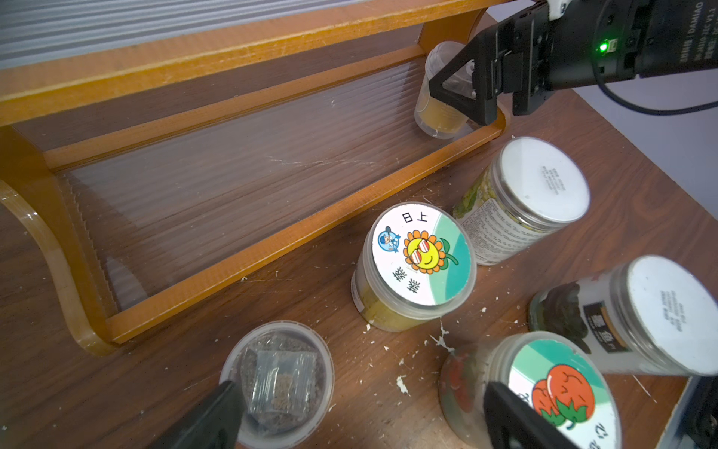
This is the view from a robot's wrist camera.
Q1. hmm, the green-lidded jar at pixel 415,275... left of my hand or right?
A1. Right.

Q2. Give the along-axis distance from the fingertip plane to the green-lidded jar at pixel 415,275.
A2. About 8.6cm.

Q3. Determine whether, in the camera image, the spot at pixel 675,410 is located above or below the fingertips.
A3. Below.

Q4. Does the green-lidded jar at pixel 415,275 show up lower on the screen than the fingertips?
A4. No.

